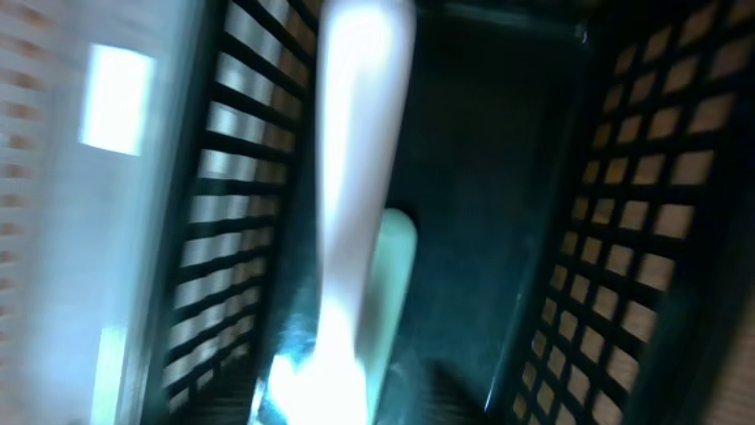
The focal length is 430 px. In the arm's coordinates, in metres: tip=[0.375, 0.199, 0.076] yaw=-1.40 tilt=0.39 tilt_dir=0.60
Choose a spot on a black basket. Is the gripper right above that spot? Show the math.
Black basket: at (574, 181)
Spot straight below the gripper: (364, 308)
Gap right in the picture: about 0.074 m
Gap up in the picture: about 0.049 m
Picture right, in the arm's axes = (cos(yaw), sin(yaw)) = (cos(-1.40), sin(-1.40)) = (0.170, -0.985)
Picture up, in the arm's axes = (-sin(yaw), cos(yaw)) = (0.985, 0.170)
Move = gap right * picture right + gap up * picture up = 0.074 * (0.170, -0.985) + 0.049 * (0.985, 0.170) = (0.061, -0.065) m
Target = tip + move = (0.375, 0.199) + (0.061, -0.065) = (0.436, 0.134) m
Distance to move = sqrt(0.061^2 + (-0.065)^2) = 0.089 m
Lined up (within 0.02 m)? 0.089 >= 0.02, so no
